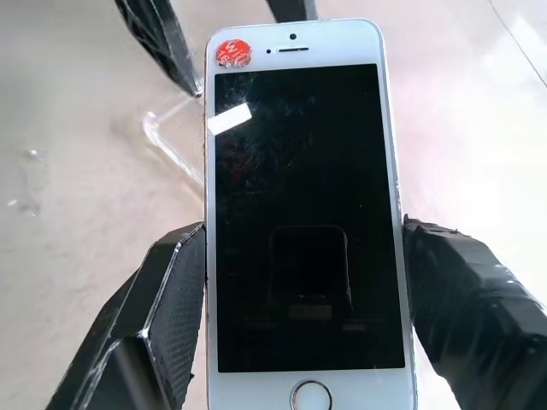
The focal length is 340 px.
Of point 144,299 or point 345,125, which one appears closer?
point 144,299

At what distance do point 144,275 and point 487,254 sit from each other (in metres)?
0.07

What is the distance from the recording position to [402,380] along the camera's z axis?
8.4 centimetres

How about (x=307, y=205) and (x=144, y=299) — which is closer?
(x=144, y=299)

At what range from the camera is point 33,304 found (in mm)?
142

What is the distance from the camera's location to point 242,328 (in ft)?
0.29

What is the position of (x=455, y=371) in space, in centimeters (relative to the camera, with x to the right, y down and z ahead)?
(3.8, 3.4, 6.8)

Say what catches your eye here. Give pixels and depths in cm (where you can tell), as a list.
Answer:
- clear plastic phone case [174,140]
- white smartphone [305,222]: 9.3 cm

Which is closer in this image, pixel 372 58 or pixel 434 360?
pixel 434 360

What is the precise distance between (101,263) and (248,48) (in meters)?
0.11

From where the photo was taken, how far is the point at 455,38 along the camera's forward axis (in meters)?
0.21

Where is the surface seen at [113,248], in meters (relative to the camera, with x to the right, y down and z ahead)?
(-0.073, 0.020, 0.157)

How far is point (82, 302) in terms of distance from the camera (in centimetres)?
14.6

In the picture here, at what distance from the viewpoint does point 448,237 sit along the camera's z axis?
2.86 inches

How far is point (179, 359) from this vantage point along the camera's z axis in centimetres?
7.1

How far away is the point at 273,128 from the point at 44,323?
0.13 meters

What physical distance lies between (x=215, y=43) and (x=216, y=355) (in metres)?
0.10

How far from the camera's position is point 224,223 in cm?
9.5
